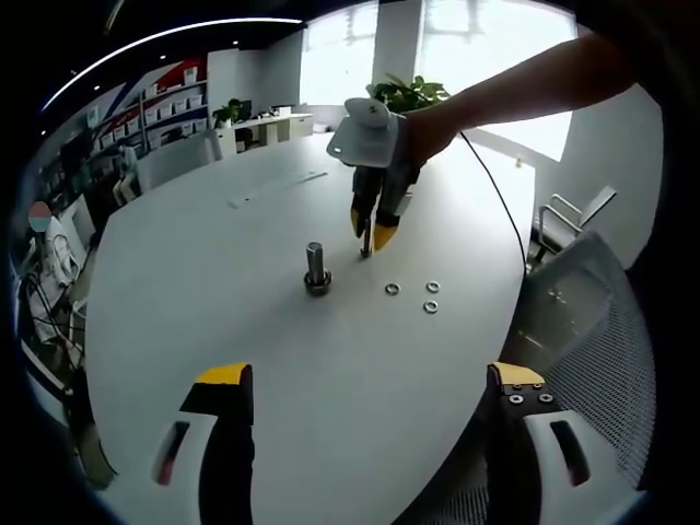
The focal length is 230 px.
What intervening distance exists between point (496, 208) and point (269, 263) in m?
0.59

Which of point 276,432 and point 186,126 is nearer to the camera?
point 276,432

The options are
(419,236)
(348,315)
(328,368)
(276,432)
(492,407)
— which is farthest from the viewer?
(419,236)

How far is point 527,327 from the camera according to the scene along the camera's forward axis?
0.26 m

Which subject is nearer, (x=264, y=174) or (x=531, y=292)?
(x=531, y=292)

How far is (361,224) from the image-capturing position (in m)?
0.34

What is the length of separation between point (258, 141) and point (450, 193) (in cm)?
291.2

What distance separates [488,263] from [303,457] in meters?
0.39

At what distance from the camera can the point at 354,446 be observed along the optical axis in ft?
0.52

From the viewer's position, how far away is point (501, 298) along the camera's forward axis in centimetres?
30.2

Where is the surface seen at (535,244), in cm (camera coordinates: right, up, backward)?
(115.8, 15.7, -123.2)

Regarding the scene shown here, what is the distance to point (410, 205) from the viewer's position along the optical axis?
50.7 centimetres

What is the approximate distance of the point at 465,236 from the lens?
16.68 inches

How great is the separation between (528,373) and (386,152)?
0.23 meters

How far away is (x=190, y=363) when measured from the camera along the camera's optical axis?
0.19 m

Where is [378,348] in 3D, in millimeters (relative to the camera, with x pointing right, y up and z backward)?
(18, -86, -238)

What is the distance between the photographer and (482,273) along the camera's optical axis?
0.34 m

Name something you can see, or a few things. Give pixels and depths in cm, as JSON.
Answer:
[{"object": "washers", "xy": [432, 288], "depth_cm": 31.1}, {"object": "large bolt", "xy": [316, 269], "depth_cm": 27.0}]
